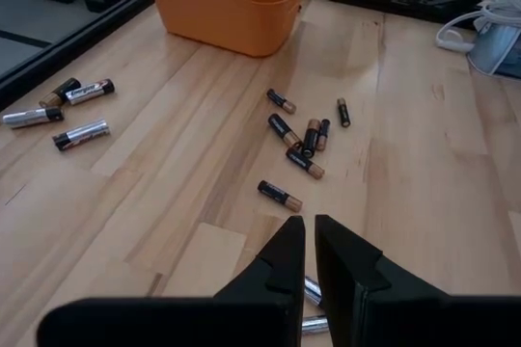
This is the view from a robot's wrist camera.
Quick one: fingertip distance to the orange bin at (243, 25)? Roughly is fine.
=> 36 centimetres
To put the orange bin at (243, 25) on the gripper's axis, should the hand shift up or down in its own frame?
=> up
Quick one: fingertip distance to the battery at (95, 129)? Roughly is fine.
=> 28 centimetres
